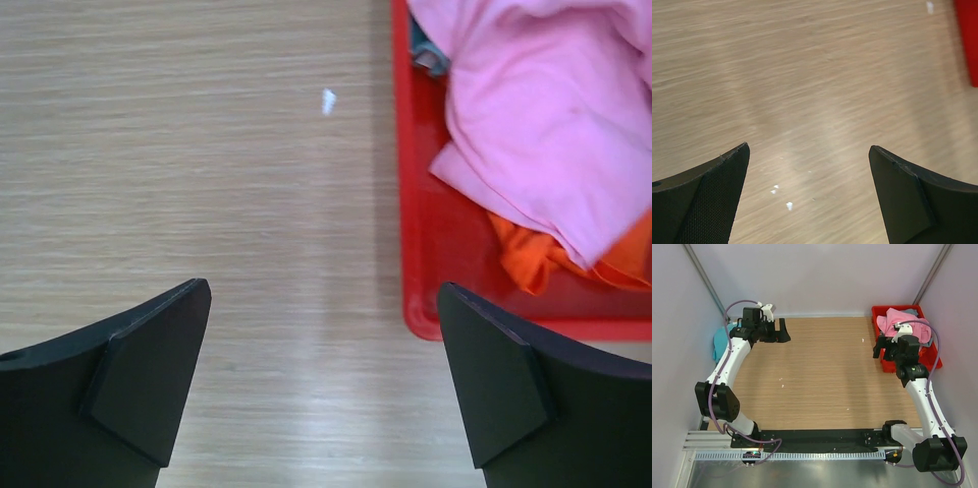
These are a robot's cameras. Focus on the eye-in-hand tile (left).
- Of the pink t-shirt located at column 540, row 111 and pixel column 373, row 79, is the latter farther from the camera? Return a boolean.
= true
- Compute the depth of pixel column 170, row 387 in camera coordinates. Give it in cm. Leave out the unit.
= 11.6
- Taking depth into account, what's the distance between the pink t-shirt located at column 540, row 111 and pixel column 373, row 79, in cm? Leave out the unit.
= 16.3
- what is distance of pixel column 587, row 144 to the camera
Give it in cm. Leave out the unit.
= 32.6
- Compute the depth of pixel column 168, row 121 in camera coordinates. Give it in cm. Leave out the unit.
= 42.1
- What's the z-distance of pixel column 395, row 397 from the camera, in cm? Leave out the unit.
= 34.0
